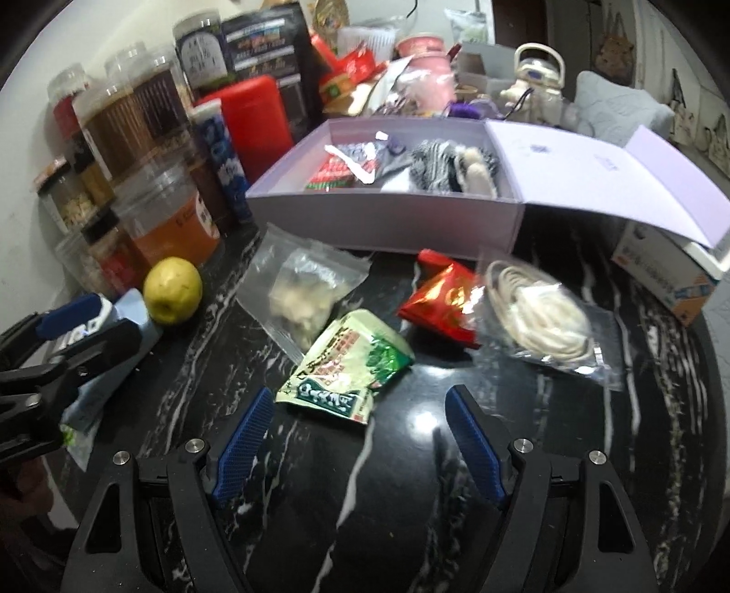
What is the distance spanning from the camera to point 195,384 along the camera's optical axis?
6.91 inches

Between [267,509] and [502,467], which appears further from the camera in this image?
[267,509]

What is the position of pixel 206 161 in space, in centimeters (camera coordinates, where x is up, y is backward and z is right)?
(15.5, -22.9, -15.8)

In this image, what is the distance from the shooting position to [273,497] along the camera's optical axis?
126 millimetres

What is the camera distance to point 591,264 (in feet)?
0.624

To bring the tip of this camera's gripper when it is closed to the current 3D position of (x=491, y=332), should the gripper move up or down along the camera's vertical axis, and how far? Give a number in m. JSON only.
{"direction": "up", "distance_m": 0.023}

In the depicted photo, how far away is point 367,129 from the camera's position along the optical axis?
0.332m

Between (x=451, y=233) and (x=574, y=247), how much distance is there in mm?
138

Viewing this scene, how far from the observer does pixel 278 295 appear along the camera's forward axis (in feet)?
0.590

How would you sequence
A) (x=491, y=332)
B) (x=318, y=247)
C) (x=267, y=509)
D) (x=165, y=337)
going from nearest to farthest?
(x=267, y=509), (x=491, y=332), (x=318, y=247), (x=165, y=337)

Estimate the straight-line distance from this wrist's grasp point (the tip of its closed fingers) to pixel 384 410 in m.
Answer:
0.032

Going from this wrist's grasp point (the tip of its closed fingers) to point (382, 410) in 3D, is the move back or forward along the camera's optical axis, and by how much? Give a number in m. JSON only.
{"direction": "forward", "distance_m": 0.022}

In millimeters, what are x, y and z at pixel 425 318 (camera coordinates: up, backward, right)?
(-4, -154, 37)

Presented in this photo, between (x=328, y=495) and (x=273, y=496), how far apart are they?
0.032 meters

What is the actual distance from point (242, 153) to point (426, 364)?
0.923 ft

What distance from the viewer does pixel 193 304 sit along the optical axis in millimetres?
200

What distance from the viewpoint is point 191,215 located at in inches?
8.19

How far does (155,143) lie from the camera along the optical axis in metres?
0.175

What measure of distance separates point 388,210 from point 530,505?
0.192 m

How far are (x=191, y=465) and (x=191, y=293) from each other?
0.555 feet

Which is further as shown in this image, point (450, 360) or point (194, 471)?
point (450, 360)

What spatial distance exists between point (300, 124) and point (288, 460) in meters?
0.410

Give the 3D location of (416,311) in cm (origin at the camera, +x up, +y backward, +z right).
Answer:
(0.0, -15.6, 3.2)

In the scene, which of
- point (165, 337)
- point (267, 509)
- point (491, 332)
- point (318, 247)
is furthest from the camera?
point (165, 337)

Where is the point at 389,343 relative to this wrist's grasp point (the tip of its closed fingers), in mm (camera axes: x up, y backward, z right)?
(17, -34, 17)

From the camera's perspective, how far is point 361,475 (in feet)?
0.427

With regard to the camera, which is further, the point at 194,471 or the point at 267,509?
the point at 267,509
